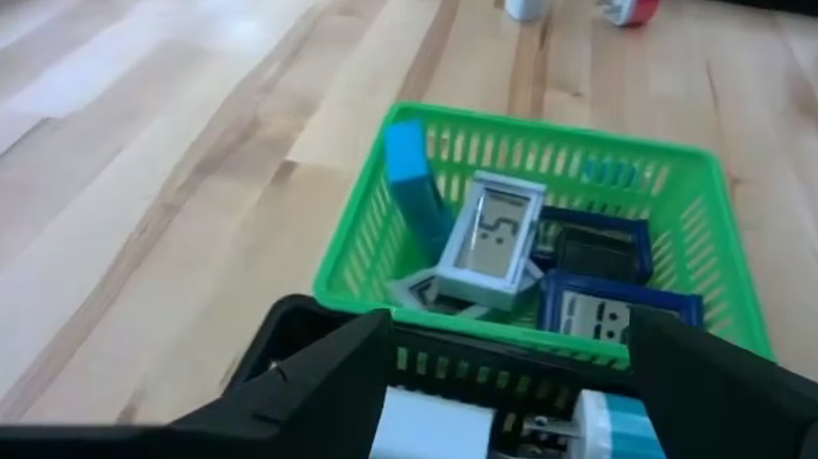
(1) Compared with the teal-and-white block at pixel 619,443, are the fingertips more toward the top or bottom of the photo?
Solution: The fingertips are nearer the top of the photo than the teal-and-white block at pixel 619,443.
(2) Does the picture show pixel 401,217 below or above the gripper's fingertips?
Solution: Pixel 401,217 appears above the gripper's fingertips in the picture.
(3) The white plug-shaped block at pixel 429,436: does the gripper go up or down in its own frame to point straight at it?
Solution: Shift down.
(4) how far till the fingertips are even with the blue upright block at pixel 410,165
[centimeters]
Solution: 8.7cm ahead.
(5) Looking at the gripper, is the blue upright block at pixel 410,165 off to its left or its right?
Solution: Should be left.
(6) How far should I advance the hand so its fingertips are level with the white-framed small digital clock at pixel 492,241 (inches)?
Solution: The white-framed small digital clock at pixel 492,241: 3.8in.
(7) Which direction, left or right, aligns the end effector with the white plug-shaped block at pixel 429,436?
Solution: Left, judging by the image.
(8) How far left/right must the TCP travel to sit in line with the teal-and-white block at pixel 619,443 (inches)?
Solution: Estimate: 1.2in right.
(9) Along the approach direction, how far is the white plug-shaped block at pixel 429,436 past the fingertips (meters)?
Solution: Around 0.020m to go.
